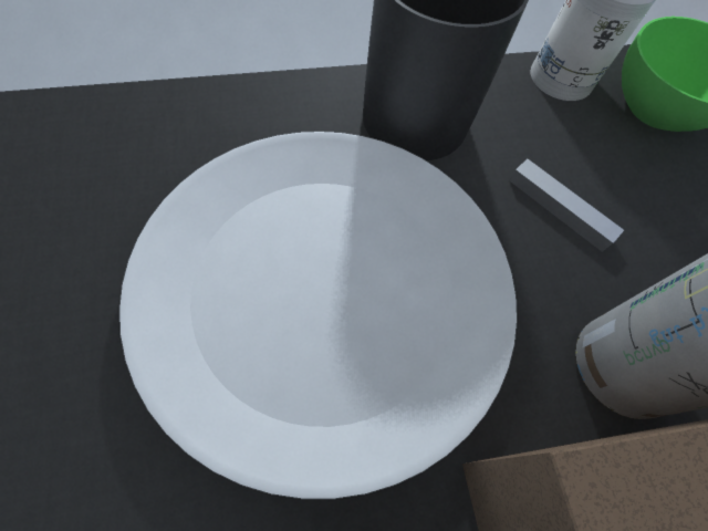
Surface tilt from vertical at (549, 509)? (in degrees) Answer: 0 degrees
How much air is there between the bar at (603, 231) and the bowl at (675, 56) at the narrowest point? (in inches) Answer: 4.3 inches
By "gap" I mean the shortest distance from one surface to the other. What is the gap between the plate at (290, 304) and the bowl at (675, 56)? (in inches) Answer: 7.1 inches
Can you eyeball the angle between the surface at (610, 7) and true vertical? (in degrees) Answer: 0 degrees
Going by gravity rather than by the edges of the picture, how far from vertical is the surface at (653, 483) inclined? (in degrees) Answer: 90 degrees
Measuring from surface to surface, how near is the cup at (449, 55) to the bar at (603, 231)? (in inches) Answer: 1.9 inches
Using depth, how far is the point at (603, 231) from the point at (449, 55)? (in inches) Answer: 6.6 inches
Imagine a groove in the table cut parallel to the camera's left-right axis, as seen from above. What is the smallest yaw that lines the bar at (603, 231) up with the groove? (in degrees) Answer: 46 degrees
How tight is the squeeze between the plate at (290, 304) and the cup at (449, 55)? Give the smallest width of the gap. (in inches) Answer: 0.4 inches
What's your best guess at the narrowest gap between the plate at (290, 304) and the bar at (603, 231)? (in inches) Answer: 2.2 inches
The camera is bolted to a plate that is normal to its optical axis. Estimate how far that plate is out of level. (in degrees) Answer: 27 degrees
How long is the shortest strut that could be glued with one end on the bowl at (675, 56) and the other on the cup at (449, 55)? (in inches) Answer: 5.1 inches
